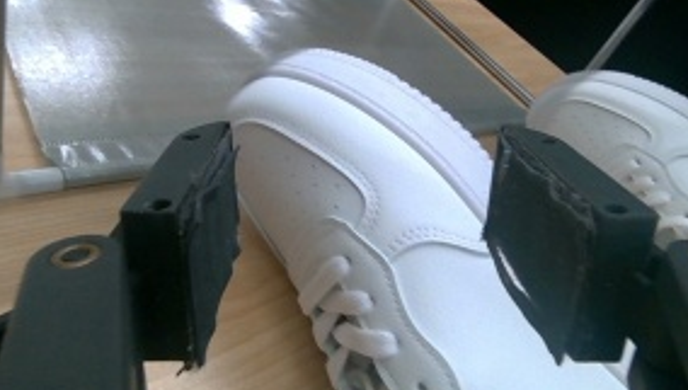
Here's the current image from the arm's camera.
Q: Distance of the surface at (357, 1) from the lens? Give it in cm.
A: 54.5 centimetres
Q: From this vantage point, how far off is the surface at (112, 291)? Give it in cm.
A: 6.7 centimetres
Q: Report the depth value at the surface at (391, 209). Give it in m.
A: 0.206 metres
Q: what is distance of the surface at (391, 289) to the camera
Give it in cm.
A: 19.7 centimetres
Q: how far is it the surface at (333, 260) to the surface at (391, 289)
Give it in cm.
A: 2.6 centimetres
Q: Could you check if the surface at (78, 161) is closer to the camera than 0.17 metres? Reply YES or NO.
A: NO
